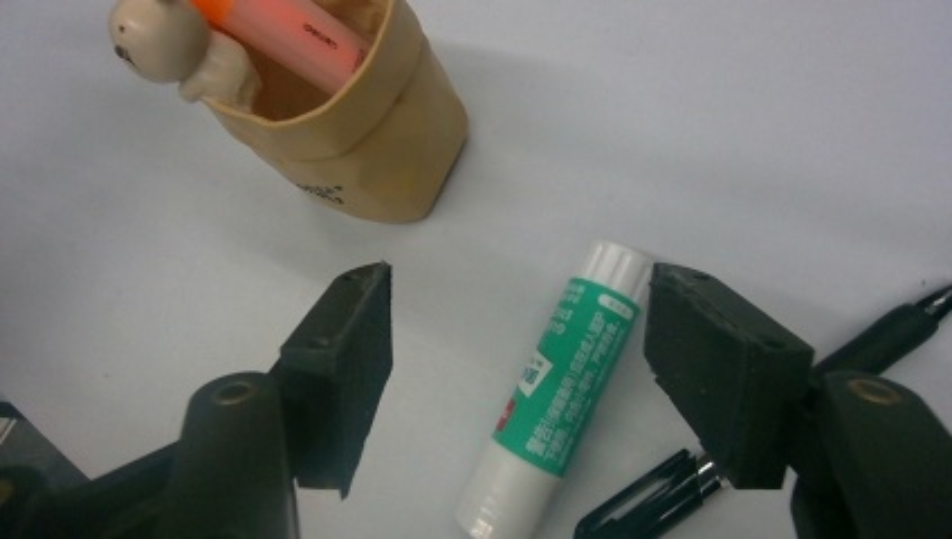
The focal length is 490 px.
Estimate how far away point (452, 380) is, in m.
0.180
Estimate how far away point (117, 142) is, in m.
0.285
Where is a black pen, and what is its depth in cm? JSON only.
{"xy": [652, 506], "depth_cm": 14.0}
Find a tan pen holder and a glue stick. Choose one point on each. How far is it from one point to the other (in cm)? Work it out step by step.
Tan pen holder: at (360, 135), depth ≈ 14.9 cm
Glue stick: at (557, 403), depth ≈ 14.1 cm
Difference across the image ≈ 9.9 cm
Depth difference = 14.9 - 14.1 = 0.8 cm
Total distance = √(difference across the image² + depth difference²) = √(9.9² + 0.8²) = 9.9 cm
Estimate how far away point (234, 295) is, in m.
0.223
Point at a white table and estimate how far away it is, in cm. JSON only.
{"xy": [728, 135], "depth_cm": 17.6}
